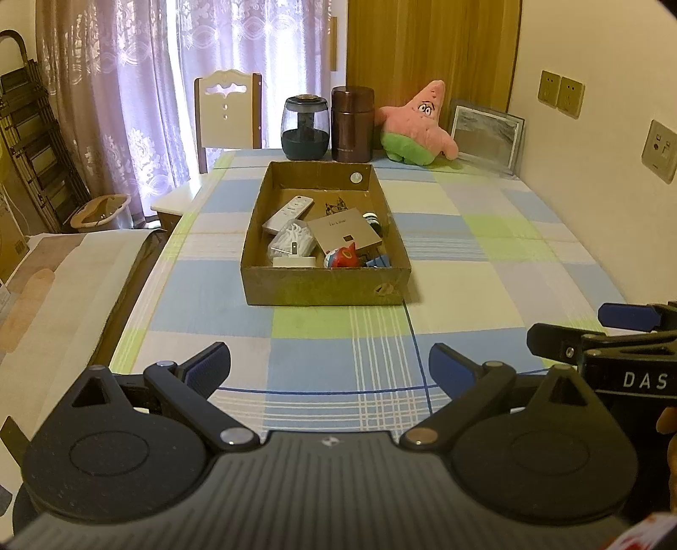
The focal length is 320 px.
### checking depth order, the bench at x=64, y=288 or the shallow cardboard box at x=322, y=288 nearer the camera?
The shallow cardboard box.

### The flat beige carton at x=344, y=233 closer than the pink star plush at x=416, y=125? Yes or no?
Yes.

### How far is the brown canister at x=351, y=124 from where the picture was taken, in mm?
Roughly 715 millimetres.

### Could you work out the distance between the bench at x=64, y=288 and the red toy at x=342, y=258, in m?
Roughly 0.960 metres.

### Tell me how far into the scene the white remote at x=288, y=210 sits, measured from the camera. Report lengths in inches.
Roughly 21.9 inches.

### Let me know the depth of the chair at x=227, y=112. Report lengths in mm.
Roughly 1288 millimetres.

